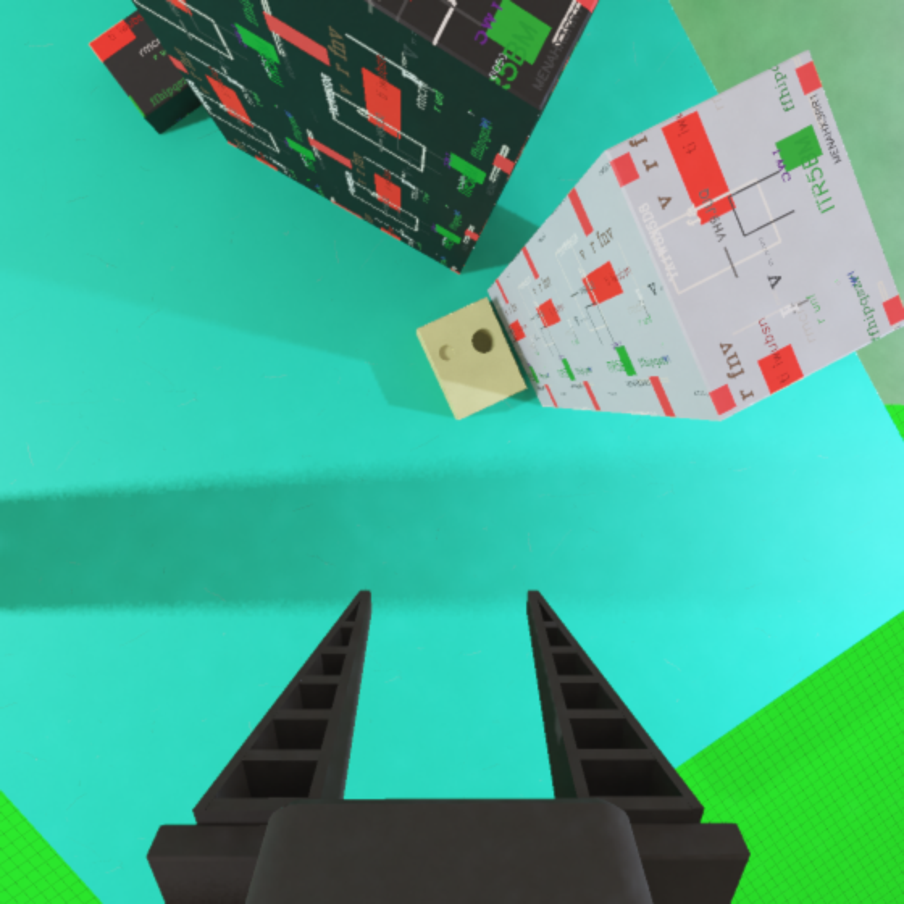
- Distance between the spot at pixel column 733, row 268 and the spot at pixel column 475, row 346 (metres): 0.238
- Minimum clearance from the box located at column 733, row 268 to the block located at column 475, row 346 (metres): 0.007
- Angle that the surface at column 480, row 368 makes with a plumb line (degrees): 90
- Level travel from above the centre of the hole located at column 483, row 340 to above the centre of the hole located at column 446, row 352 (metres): 0.027
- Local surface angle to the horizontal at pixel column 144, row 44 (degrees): 0
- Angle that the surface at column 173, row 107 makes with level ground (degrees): 89
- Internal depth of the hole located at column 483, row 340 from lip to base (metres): 0.022
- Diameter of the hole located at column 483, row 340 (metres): 0.017
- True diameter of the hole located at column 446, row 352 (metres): 0.011
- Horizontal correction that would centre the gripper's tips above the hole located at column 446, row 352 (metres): 0.091
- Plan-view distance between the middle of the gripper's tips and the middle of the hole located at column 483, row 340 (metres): 0.107
